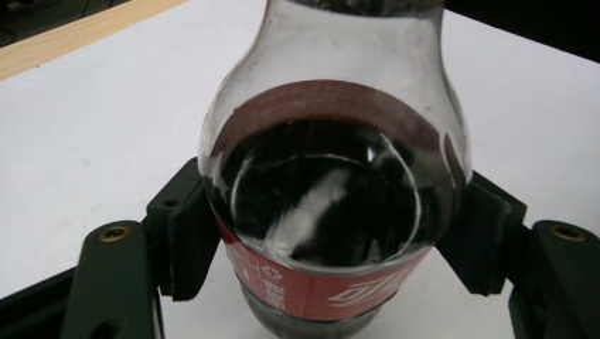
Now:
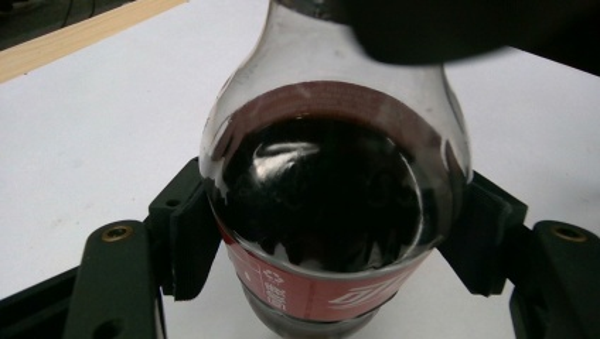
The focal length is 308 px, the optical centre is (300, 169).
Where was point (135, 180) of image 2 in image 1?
[145, 181]
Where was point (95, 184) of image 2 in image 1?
[103, 184]
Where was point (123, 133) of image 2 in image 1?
[134, 130]
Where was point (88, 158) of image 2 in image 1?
[97, 156]
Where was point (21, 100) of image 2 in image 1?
[33, 94]
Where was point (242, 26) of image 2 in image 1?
[260, 20]
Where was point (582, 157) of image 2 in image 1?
out of view
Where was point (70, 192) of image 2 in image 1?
[77, 192]
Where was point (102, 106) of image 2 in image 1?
[114, 102]
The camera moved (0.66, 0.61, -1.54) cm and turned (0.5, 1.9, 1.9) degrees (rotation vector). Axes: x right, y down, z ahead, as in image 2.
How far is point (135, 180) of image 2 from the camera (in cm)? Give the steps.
Match in image 1: (145, 181)
Lens distortion: small
Without the rotation = (145, 181) rotated by (-0.5, -1.9, -1.9) degrees = (132, 189)
Parallax in y = 189 − 180 = 9 px, too small to triangulate
Depth by eye ≈ 23.3 cm
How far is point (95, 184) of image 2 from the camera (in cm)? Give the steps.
Match in image 1: (103, 184)
Lens distortion: small
Without the rotation = (103, 184) rotated by (-0.5, -1.9, -1.9) degrees = (89, 194)
Parallax in y = 194 − 184 = 10 px
Pixels from centre = 194 − 169 = 25 px
Depth = (focal length × move down − pixels from centre × move ahead) / parallax = (308 × 0.61 − 25 × (-1.54)) / 10 = (187.88 − (-38.5)) / 10 = 226.38 / 10 = 22.6 cm
